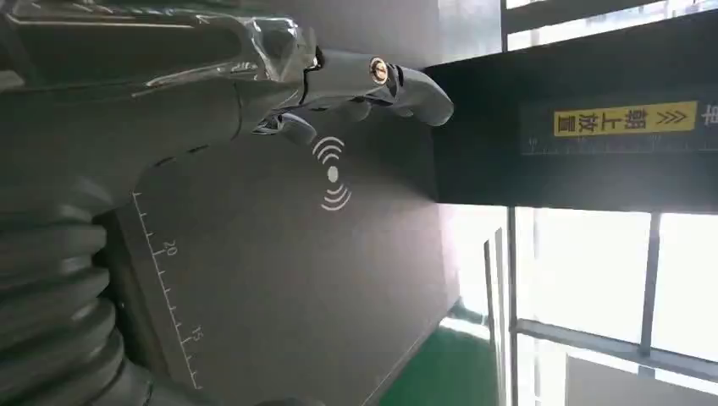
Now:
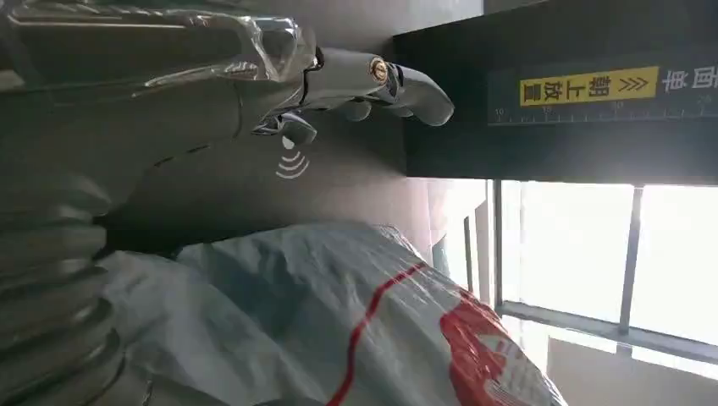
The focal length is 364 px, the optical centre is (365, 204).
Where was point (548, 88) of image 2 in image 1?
[582, 120]
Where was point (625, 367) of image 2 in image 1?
[647, 388]
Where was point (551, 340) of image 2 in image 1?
[569, 359]
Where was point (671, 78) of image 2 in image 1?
[710, 112]
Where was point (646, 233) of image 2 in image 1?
[666, 250]
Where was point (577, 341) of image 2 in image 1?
[596, 361]
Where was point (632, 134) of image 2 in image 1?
[671, 167]
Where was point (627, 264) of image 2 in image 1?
[647, 282]
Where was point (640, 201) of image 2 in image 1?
[659, 221]
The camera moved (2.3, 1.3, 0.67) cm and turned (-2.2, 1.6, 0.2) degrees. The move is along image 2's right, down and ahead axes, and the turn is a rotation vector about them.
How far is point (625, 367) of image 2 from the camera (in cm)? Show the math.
In image 1: (647, 388)
Lens distortion: small
Corrected for the turn = (647, 388) rotated by (2.2, -1.6, -0.2) degrees = (627, 366)
Shift in x = 627 - 625 = 2 px, too small to triangulate
Depth by eye: about 224.5 cm
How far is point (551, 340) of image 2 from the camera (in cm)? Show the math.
In image 1: (569, 359)
Lens distortion: small
Corrected for the turn = (569, 359) rotated by (2.2, -1.6, -0.2) degrees = (553, 340)
Shift in x = 553 - 551 = 2 px, too small to triangulate
Depth by eye: about 243.3 cm
